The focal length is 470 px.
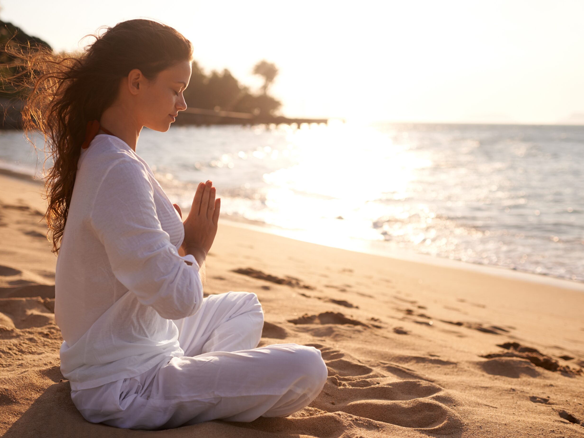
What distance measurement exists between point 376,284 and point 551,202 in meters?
9.96

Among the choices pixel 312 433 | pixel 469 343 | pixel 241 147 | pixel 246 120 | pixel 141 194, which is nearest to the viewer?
pixel 141 194

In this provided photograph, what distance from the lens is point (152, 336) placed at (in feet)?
6.01

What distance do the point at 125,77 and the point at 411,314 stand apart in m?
3.37

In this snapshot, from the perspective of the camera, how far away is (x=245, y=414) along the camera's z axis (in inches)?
73.2

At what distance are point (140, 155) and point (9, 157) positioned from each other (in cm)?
610

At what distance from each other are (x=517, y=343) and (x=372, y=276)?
2213 mm

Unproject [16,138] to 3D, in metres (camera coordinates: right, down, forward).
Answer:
(-15.77, -4.63, 26.86)

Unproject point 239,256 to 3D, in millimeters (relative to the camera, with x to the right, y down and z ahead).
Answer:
(-644, 461, 5780)

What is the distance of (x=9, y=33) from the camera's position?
2632mm

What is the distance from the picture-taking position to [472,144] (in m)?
42.6

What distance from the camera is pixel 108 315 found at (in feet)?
5.53

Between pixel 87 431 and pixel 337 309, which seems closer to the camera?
pixel 87 431

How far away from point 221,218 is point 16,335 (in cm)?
689

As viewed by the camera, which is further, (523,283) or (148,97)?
(523,283)

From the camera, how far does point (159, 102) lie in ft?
5.75

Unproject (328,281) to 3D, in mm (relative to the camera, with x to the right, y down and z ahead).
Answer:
(398, 683, 5152)

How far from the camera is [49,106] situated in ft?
6.15

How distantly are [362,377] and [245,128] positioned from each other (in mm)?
62944

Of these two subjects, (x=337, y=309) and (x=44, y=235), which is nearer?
(x=337, y=309)

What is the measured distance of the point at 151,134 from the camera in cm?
4187

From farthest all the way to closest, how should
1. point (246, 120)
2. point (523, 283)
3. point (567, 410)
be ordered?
point (246, 120), point (523, 283), point (567, 410)

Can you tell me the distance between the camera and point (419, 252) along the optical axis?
7.92 m
